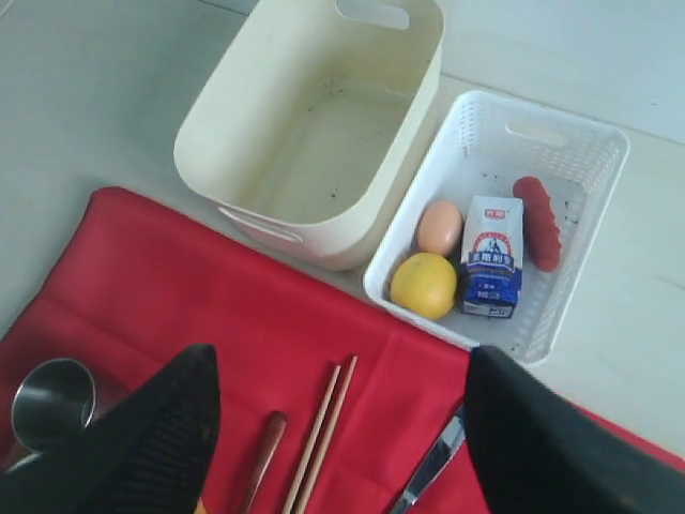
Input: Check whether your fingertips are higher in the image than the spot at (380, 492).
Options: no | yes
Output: yes
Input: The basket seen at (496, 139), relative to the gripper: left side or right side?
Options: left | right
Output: right
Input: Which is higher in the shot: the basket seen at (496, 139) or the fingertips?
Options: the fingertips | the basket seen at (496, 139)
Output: the basket seen at (496, 139)
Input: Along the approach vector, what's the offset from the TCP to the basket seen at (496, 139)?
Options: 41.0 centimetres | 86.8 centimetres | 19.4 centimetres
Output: 41.0 centimetres
